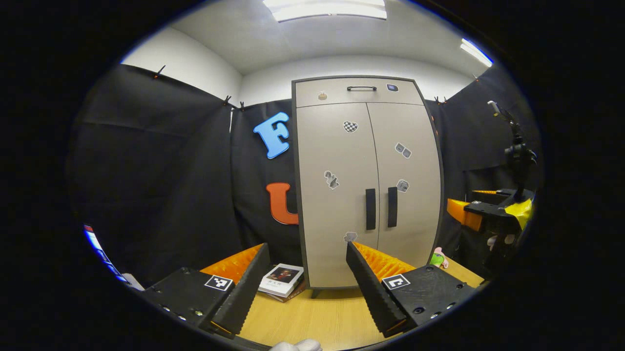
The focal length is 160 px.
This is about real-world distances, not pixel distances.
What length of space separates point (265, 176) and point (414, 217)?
3.087ft

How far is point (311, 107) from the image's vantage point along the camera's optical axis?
51.3 centimetres

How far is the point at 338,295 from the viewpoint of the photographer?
0.543m

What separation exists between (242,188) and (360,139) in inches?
34.54

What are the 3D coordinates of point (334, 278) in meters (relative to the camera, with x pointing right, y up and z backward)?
(0.093, -0.460, -0.501)

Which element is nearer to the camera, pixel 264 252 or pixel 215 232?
pixel 264 252

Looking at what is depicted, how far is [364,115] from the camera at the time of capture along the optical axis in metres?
0.487

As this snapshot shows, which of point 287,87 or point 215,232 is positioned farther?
point 287,87

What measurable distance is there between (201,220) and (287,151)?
75.6 centimetres

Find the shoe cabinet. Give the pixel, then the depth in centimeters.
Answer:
[363,185], 48.1 centimeters

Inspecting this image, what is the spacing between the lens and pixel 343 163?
49.1cm

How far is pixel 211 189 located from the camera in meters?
0.805

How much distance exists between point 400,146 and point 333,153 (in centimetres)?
24.2

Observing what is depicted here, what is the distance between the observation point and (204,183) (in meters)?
0.762

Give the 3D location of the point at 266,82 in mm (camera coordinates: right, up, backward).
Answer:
(-500, 1224, -1406)

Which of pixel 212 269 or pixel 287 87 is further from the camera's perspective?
pixel 287 87

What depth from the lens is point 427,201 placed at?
0.424 metres

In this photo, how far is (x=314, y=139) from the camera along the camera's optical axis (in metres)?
0.504
